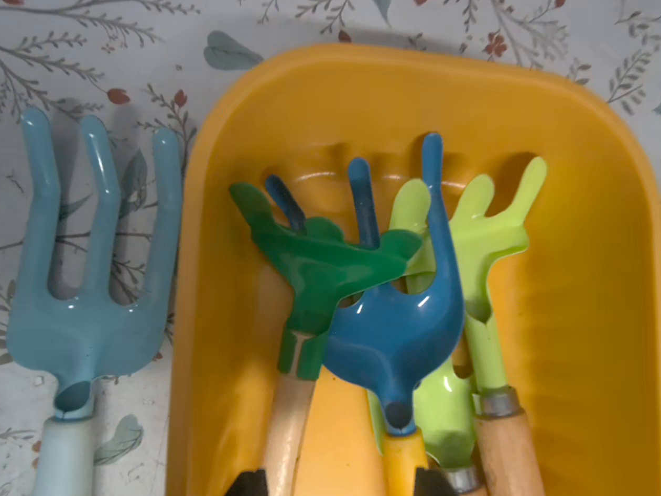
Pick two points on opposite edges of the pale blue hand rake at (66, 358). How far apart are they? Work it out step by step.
Physical span: about 5.2 cm
Opposite edges: (12, 355), (145, 364)
Span in the image = sqrt((145 - 12)^2 + (364 - 355)^2) = 133 px
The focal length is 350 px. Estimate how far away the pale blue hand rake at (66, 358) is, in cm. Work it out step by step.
Distance = focal length * physical span / span in the image = 350 * 5.2 / 133 = 13.7 cm
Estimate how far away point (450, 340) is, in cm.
15.0
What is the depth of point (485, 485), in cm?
15.9
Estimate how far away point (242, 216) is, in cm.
13.9
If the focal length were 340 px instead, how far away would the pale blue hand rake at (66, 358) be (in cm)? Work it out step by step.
Distance = focal length * physical span / span in the image = 340 * 5.2 / 133 = 13.3 cm
